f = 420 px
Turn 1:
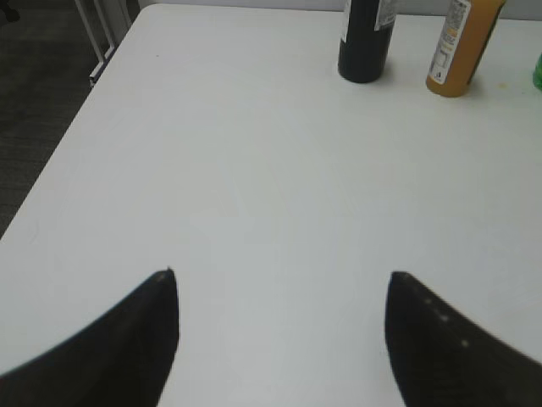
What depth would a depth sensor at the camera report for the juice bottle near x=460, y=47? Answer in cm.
46.4 centimeters
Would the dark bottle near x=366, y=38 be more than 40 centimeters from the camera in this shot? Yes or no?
Yes
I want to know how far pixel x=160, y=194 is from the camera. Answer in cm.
41.4 centimeters
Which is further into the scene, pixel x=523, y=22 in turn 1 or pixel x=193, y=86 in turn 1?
Pixel x=523, y=22 in turn 1
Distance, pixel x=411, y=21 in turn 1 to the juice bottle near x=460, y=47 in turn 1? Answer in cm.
18.6 centimeters
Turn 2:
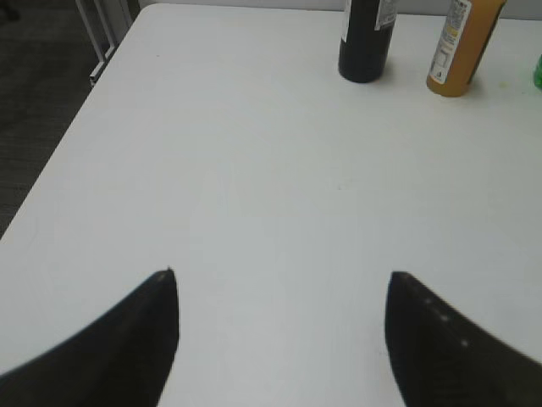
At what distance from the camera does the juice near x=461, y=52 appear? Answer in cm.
46.8 centimeters
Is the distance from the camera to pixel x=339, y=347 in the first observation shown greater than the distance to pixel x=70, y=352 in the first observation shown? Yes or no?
Yes
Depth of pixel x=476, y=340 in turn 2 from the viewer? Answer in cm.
8.2 centimeters
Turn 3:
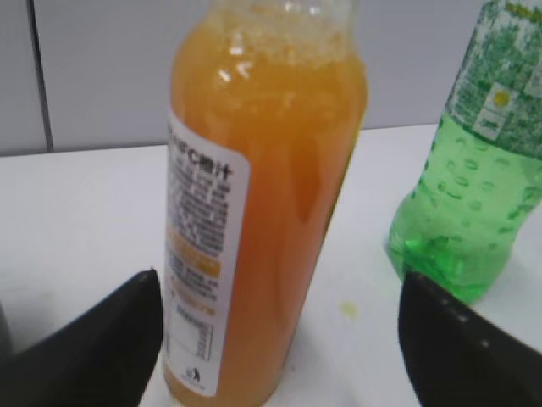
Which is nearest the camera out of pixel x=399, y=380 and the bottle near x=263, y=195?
The bottle near x=263, y=195
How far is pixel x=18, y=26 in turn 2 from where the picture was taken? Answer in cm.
193.4 centimeters
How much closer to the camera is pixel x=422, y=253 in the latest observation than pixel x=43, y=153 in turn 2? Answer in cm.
118.9 centimeters
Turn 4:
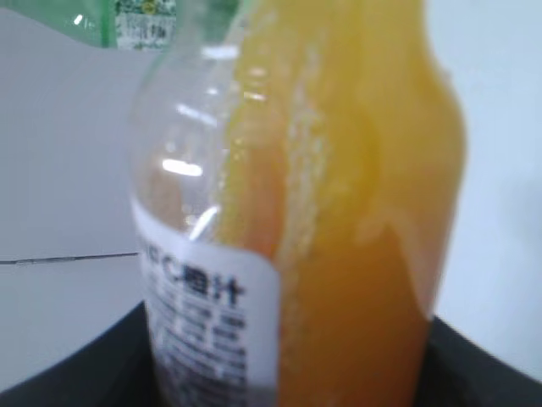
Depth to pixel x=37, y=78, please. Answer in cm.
34.5 centimeters
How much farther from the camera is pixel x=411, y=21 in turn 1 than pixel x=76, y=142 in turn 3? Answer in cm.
34.0 centimeters
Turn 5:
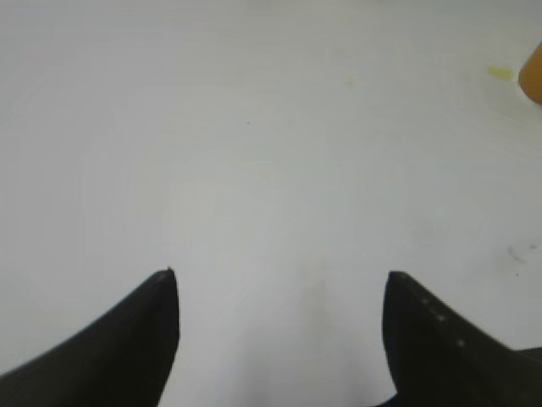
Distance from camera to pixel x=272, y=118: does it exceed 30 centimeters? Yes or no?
Yes
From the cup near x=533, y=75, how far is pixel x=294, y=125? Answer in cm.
21.3 centimeters
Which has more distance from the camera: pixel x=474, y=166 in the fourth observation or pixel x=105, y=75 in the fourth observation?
Pixel x=105, y=75 in the fourth observation
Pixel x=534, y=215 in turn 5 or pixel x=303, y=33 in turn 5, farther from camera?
Pixel x=303, y=33 in turn 5
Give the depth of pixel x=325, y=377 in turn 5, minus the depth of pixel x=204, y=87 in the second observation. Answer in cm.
-22.4 centimeters
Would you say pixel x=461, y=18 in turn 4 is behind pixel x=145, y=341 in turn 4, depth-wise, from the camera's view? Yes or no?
Yes
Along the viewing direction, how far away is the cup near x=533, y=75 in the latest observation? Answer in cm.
36.8 centimeters
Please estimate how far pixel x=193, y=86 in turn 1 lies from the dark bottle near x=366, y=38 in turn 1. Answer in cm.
21.7 centimeters
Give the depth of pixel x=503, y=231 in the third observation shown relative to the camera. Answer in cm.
19.9 centimeters
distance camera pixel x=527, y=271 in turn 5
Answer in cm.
33.2 centimeters
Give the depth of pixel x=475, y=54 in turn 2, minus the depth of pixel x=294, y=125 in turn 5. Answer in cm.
9.2 centimeters
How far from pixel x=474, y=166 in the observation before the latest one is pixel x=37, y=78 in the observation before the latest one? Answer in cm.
33.4 centimeters
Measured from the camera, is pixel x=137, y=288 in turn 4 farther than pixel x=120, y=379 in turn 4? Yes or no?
Yes
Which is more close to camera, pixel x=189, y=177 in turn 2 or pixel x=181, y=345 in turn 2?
Pixel x=181, y=345 in turn 2
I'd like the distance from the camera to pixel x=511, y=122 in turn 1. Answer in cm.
48.1 centimeters
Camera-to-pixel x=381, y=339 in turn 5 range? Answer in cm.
31.3 centimeters
